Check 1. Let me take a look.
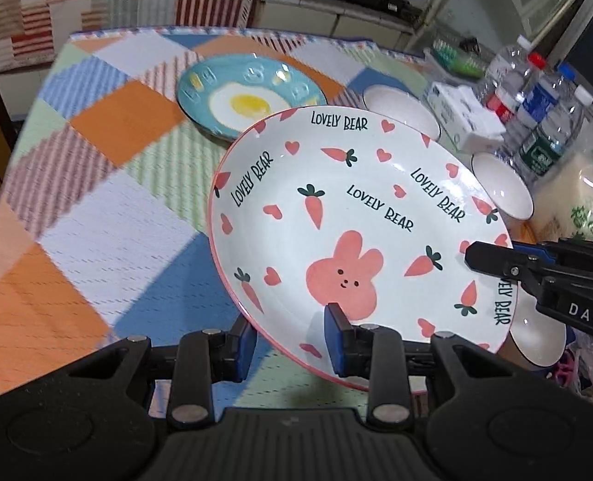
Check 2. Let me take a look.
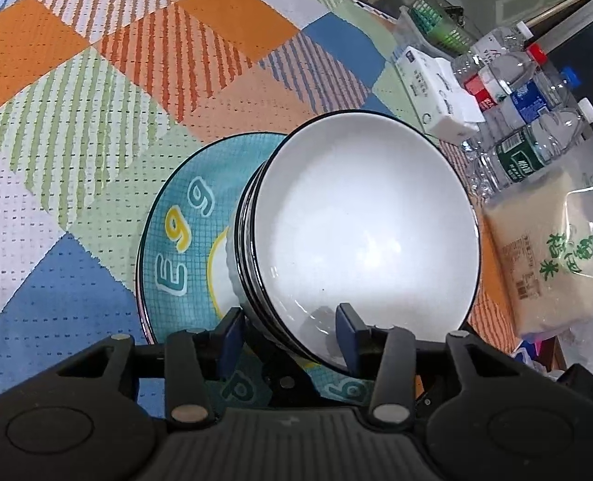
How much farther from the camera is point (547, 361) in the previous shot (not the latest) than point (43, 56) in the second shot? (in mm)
84 mm
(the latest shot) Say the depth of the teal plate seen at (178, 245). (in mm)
roughly 184 mm
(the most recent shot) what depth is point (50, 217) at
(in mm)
roughly 175 mm
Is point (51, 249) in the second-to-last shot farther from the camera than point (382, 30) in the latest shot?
no
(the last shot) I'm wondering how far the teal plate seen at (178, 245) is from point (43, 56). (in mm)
roughly 214 mm
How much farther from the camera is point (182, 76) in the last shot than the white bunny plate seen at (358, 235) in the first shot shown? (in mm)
58 mm
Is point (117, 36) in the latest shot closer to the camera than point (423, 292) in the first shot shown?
no
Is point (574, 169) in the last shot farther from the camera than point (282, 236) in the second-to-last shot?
yes
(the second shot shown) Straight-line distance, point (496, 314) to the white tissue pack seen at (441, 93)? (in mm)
roughly 304 mm
